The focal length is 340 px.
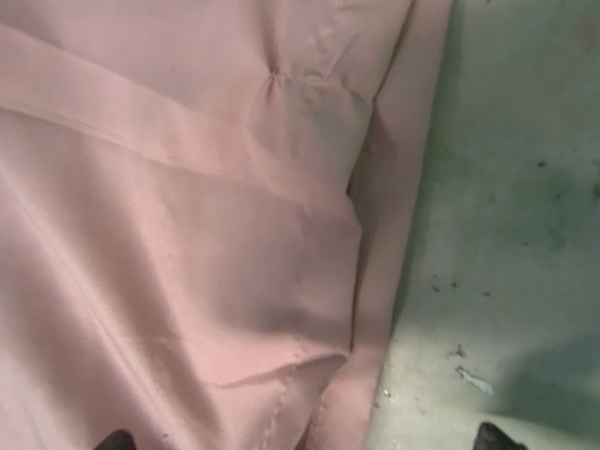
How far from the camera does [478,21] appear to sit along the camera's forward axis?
0.091 meters

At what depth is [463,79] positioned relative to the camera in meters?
0.094

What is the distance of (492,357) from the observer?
0.100 meters

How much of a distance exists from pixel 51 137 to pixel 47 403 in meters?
0.107

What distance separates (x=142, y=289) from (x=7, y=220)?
8.0 centimetres

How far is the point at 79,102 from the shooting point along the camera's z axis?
0.128m

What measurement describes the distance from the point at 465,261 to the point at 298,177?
5.4 centimetres

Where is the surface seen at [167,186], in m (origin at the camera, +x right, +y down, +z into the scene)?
(-0.046, -0.012, 0.121)

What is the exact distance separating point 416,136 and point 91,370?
0.516ft

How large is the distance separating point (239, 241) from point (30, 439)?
148 millimetres

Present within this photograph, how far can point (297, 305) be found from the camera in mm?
112

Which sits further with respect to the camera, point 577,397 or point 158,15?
point 158,15

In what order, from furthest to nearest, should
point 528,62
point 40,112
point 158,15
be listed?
1. point 40,112
2. point 158,15
3. point 528,62

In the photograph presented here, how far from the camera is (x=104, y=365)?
0.145 metres

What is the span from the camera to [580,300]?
0.295 ft

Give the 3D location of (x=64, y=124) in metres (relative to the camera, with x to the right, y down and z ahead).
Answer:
(-0.090, -0.035, 0.132)

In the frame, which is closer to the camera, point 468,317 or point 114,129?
point 468,317

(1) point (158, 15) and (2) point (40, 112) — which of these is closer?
(1) point (158, 15)

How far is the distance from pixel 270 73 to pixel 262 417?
0.356 feet

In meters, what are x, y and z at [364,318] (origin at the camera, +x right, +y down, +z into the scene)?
(0.021, 0.028, 0.110)

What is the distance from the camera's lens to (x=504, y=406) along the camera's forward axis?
0.328 ft

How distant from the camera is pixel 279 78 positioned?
0.105 meters

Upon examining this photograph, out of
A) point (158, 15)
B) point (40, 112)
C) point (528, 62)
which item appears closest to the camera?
point (528, 62)
